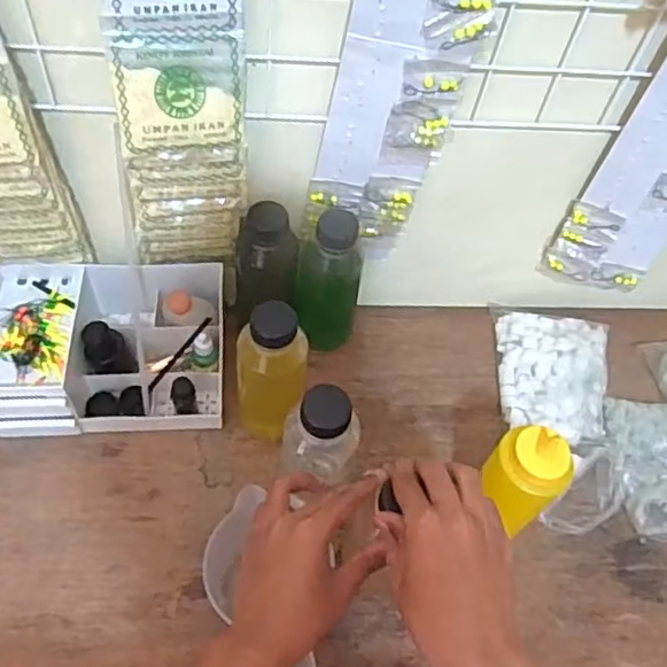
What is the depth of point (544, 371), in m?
0.726
